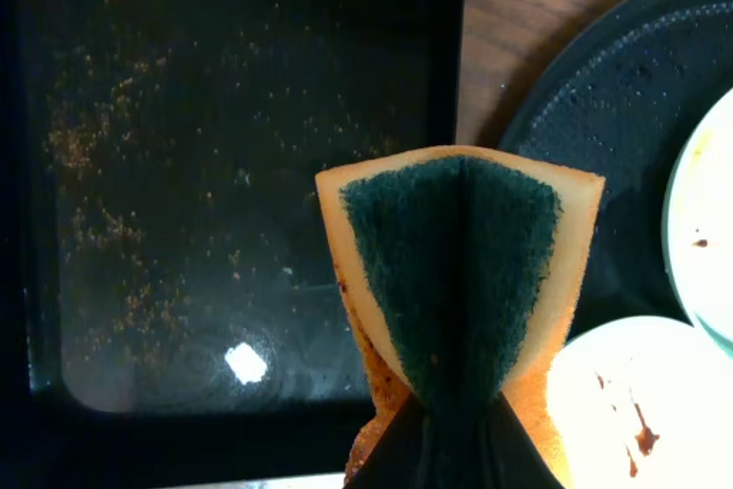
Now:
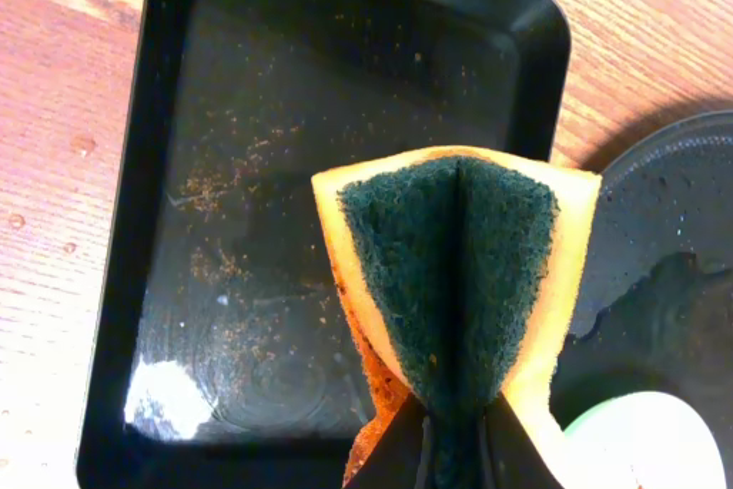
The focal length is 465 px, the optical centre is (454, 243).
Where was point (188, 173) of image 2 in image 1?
[48, 126]
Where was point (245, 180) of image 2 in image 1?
[116, 127]
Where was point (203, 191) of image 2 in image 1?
[69, 145]
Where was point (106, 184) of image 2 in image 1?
out of view
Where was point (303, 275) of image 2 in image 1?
[201, 227]
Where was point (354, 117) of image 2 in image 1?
[231, 38]
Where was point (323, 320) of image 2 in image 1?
[236, 275]
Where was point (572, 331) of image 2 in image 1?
hidden
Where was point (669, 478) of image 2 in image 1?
[689, 425]
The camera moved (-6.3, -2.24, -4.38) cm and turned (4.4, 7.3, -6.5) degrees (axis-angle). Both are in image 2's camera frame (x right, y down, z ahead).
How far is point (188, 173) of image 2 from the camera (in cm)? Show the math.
In image 1: (48, 126)
Lens distortion: small
Corrected for the turn = (48, 126) rotated by (-4.4, -7.3, 6.5) degrees = (-42, 97)
Parallax in x = -42 - 188 = -230 px
Pixels from centre = -42 - 454 = -496 px
Depth = (focal length * move right - pixels from centre * move ahead) / parallax = (465 * (-6.3) - (-496) * (-4.38)) / (-230) = (-2929.5 - 2172.48) / (-230) = -5101.98 / (-230) = 22.2 cm
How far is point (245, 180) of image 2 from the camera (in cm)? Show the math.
In image 1: (116, 127)
Lens distortion: small
Corrected for the turn = (116, 127) rotated by (-4.4, -7.3, 6.5) degrees = (40, 110)
Parallax in x = 40 - 245 = -205 px
Pixels from centre = 40 - 454 = -414 px
Depth = (focal length * move right - pixels from centre * move ahead) / parallax = (465 * (-6.3) - (-414) * (-4.38)) / (-205) = (-2929.5 - 1813.32) / (-205) = -4742.82 / (-205) = 23.1 cm
